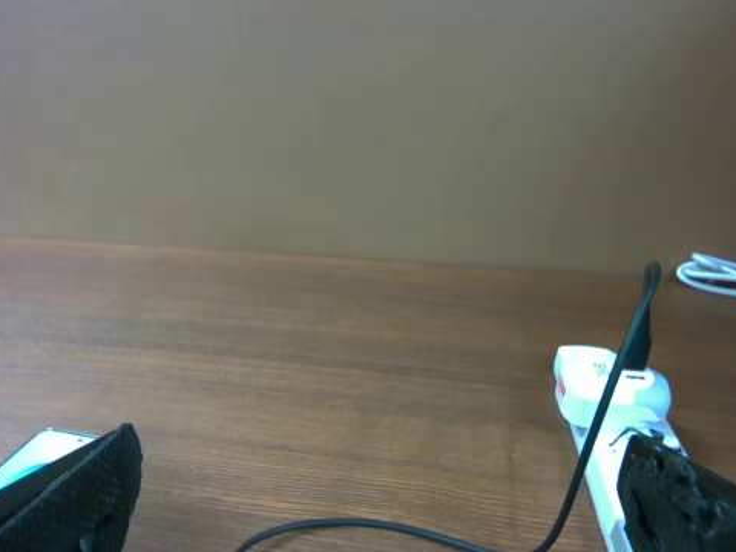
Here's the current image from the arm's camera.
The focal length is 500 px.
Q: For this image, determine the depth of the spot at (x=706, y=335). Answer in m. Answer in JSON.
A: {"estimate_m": 0.490}
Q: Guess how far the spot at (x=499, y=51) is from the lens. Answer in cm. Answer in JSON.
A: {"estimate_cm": 52.4}
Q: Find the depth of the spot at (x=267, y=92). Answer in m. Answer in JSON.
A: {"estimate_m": 0.573}
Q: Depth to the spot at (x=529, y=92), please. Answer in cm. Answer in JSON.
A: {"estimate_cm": 53.9}
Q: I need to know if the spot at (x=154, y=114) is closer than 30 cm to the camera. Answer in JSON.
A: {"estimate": false}
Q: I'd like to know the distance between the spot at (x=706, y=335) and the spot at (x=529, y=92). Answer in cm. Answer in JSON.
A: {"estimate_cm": 31.2}
